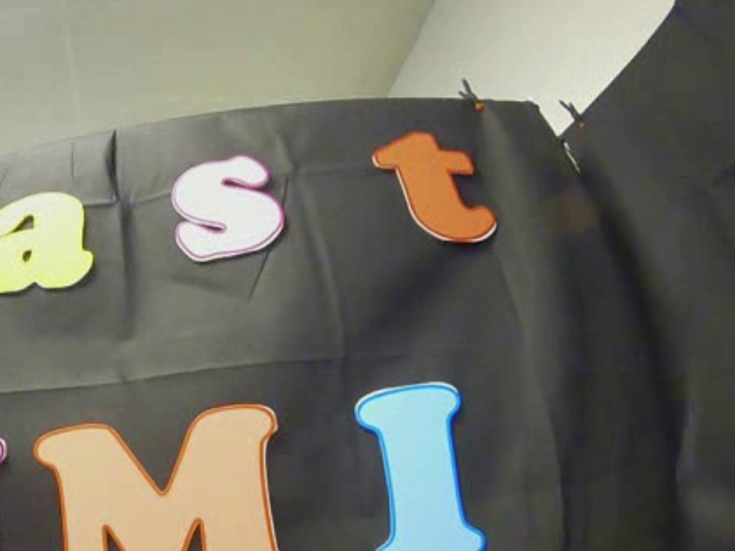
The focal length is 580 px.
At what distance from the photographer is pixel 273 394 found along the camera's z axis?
0.82 m

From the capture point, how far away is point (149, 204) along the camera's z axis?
1004 mm

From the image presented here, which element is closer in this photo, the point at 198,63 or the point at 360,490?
the point at 360,490

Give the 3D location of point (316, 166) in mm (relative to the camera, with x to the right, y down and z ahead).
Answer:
(-77, -230, 1080)

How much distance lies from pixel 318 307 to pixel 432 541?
427 mm

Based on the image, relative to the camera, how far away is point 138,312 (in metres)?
0.87

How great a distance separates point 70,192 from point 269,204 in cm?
38.6

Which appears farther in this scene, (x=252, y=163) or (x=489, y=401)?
(x=252, y=163)

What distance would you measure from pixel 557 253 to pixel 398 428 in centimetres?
48.8

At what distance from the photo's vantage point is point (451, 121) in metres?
1.21

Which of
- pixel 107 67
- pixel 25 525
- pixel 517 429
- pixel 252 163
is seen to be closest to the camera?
pixel 25 525

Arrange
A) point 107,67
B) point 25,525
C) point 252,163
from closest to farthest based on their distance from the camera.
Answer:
1. point 25,525
2. point 252,163
3. point 107,67

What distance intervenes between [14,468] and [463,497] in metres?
0.68

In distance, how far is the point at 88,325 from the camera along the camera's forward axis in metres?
0.85

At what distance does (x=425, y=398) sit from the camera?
850 millimetres

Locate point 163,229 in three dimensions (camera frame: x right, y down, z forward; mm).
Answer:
(-345, -99, 974)

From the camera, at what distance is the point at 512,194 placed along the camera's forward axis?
1.10 meters

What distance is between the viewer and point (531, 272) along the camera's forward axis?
1004 millimetres

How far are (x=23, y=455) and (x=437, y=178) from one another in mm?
918

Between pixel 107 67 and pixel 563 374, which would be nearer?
pixel 563 374

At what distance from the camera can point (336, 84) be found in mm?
2237

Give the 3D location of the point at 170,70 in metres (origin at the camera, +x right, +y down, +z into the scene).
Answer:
(-0.582, -0.869, 1.907)

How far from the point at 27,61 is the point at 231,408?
63.66 inches
